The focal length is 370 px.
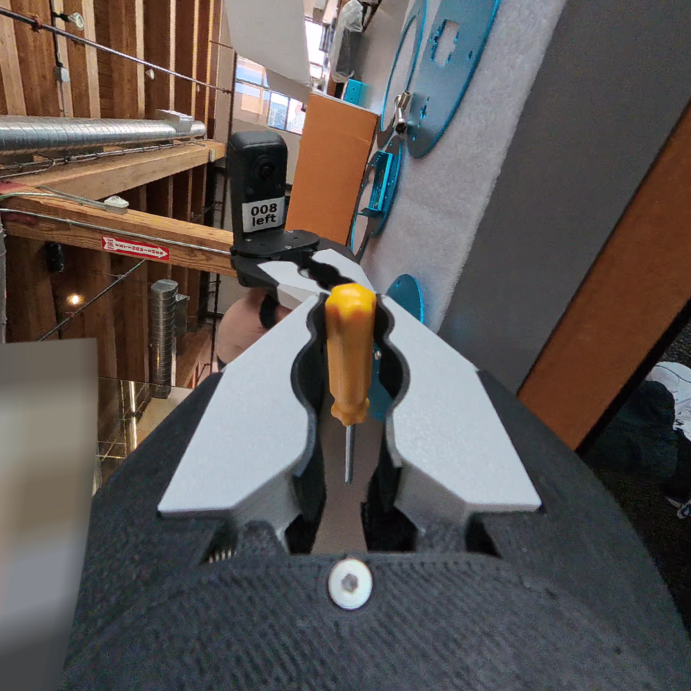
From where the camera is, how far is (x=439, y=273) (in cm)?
16.4

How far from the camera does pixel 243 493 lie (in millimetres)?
68

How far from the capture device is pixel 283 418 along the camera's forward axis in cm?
8.2

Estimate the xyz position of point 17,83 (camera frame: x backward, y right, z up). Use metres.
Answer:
(-2.935, -2.629, 2.124)

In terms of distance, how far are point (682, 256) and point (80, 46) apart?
17.746 feet

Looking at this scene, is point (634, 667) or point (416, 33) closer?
point (634, 667)

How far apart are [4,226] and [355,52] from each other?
2989mm

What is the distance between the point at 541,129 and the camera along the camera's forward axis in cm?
11.1

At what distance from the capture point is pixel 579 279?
87 mm

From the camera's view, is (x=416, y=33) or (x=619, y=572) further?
(x=416, y=33)

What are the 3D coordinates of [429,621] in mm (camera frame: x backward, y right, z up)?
(-48, 11, -35)

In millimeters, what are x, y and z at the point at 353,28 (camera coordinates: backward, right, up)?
(-865, 21, 783)

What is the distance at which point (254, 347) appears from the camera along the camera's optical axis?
10.4cm

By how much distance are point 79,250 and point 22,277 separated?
1.335m

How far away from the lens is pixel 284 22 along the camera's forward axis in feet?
1.247

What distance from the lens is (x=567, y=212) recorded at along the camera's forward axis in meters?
0.094

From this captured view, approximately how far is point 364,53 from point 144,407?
163.17 inches

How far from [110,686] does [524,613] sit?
1.96 inches

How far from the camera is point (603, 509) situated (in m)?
0.063

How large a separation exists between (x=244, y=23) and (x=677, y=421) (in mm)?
849
